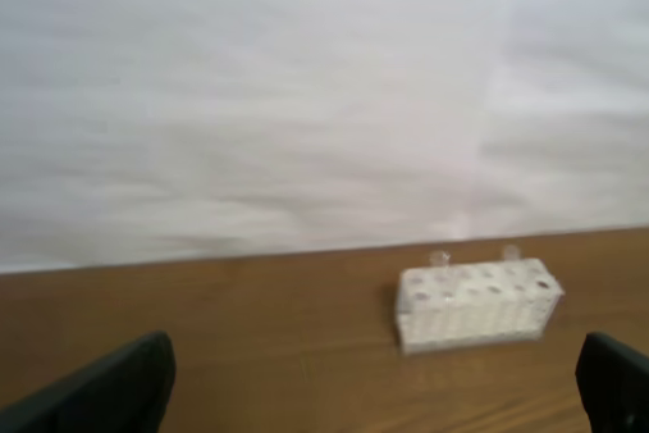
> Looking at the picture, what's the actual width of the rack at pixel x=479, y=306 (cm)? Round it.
10
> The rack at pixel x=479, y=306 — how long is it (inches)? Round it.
8
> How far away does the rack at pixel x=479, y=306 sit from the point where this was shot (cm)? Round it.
47
